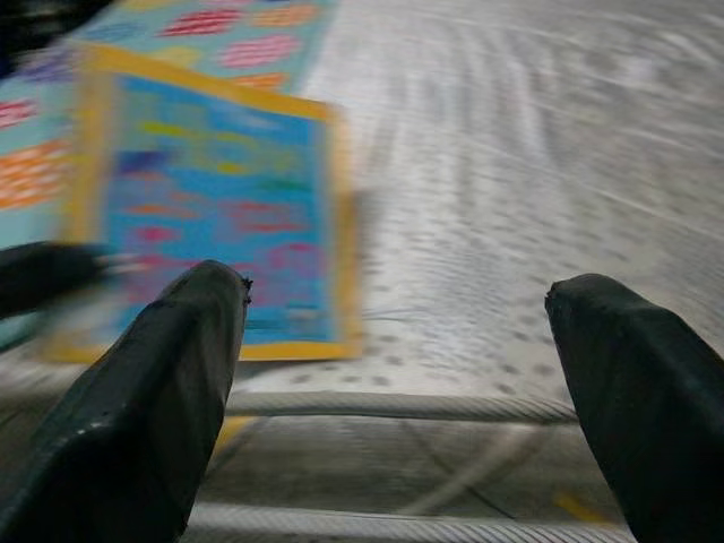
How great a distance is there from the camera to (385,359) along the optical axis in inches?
9.96

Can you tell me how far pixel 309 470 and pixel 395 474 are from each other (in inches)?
1.72

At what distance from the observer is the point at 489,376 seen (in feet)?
0.779

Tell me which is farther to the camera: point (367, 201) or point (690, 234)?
point (367, 201)

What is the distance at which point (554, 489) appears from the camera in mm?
221

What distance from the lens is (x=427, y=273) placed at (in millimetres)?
297

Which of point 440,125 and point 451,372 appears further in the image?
point 440,125

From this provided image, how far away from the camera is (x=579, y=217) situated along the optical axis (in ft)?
1.056

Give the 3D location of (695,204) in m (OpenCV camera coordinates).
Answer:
(0.233, -0.045, 0.321)

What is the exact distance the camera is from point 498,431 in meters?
0.221

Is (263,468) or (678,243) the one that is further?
(678,243)

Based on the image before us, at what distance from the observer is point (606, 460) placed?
0.262 feet

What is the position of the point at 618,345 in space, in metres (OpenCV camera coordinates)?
(0.041, 0.012, 0.074)

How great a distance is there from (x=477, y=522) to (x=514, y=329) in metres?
0.101

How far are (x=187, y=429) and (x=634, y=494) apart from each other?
70 millimetres

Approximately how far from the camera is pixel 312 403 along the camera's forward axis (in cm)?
23.7

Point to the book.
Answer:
[215,215]

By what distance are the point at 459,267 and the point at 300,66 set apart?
0.450 metres
